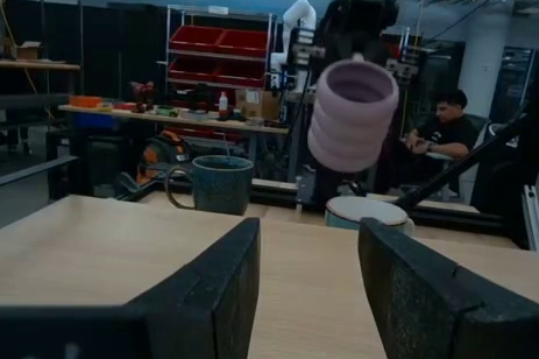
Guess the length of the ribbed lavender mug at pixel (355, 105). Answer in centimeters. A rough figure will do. around 12 centimeters
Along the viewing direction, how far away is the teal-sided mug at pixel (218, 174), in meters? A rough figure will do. around 0.61 meters
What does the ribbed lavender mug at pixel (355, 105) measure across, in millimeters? around 81 millimeters
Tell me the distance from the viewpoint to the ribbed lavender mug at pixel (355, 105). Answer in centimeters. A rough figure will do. around 38 centimeters
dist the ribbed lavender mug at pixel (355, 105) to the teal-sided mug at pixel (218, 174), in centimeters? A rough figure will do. around 30 centimeters
